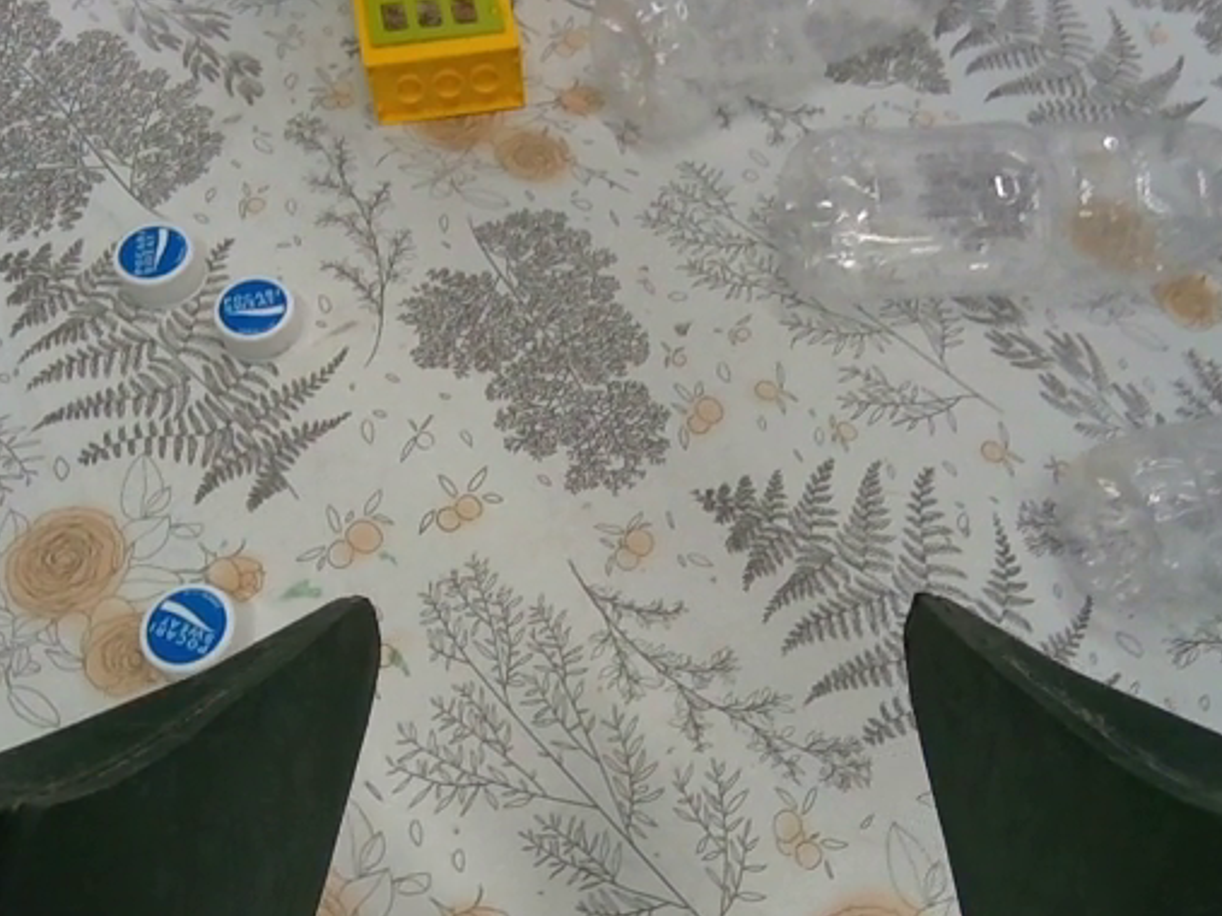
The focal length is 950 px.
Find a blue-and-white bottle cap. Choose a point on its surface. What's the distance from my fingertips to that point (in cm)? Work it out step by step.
Where the fingertips would meet: at (640, 619), depth ≈ 14.9 cm
Blue-and-white bottle cap: at (157, 259), depth ≈ 34.9 cm
Ahead = object depth − fingertip depth = 34.9 − 14.9 = 20.0 cm
Right of the fingertips ≈ -18.1 cm
Down from the fingertips ≈ -10.8 cm
Total distance = √(ahead² + right² + down²) = √(20.0² + (-18.1)² + (-10.8)²) = 29.1 cm
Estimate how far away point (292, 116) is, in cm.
40.3
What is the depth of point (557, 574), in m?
0.324
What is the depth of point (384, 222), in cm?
38.2
